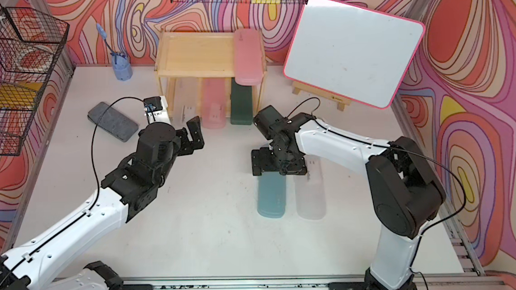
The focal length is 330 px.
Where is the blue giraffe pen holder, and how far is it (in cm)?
(122, 69), 114.7 cm
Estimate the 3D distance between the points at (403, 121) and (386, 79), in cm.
20.2
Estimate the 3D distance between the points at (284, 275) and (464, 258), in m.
0.464
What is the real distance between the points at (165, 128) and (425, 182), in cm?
43.8
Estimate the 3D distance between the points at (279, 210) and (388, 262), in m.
0.315
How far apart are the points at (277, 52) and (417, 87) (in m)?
0.476
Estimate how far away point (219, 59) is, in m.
0.964
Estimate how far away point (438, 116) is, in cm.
99.2
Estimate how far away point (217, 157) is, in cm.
99.1
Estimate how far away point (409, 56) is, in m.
0.965
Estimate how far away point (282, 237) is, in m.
0.850
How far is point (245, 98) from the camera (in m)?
1.068
